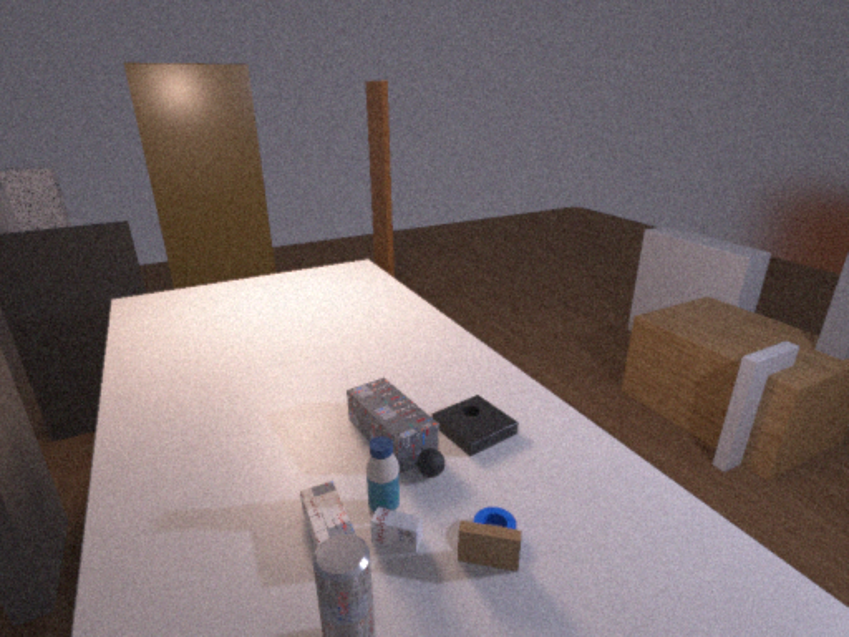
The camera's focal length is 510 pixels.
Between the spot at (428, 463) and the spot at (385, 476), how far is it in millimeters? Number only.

103

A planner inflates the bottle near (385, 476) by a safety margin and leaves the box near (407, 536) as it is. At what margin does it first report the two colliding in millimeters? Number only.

7

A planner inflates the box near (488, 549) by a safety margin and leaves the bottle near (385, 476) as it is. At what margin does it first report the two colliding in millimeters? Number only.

98

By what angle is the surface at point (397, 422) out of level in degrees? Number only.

0

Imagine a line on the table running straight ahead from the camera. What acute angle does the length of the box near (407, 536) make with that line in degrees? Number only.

73

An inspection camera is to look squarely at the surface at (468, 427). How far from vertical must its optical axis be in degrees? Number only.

0

